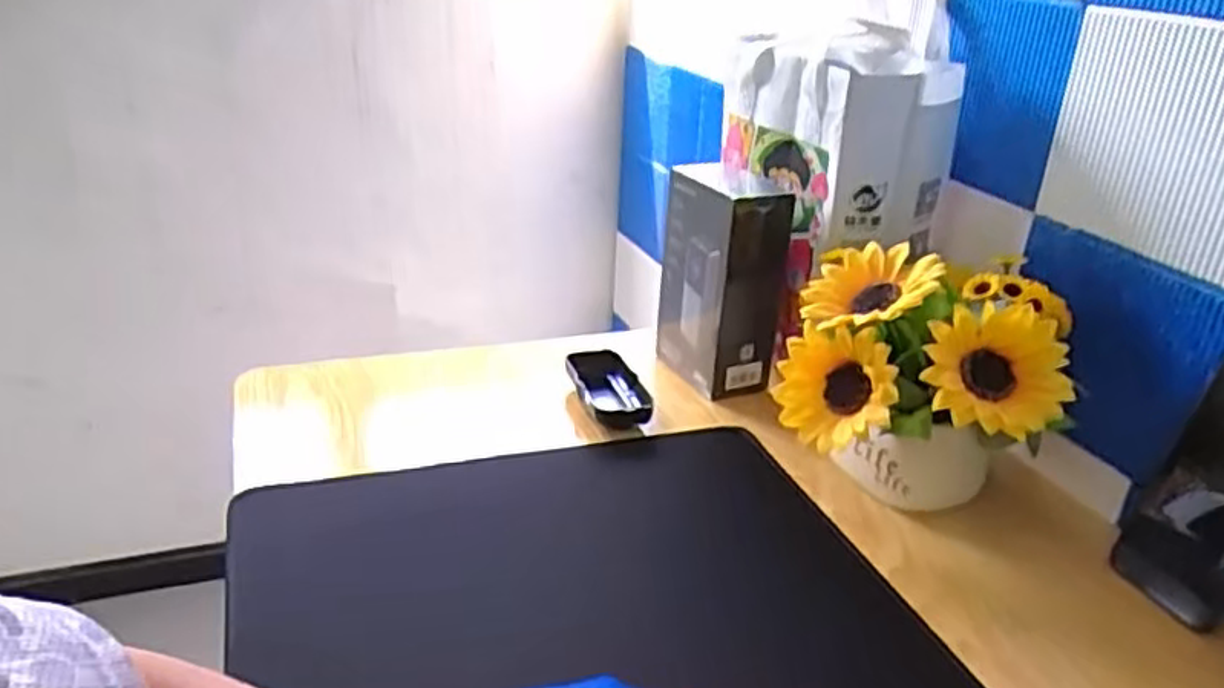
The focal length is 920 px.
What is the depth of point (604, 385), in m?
0.774
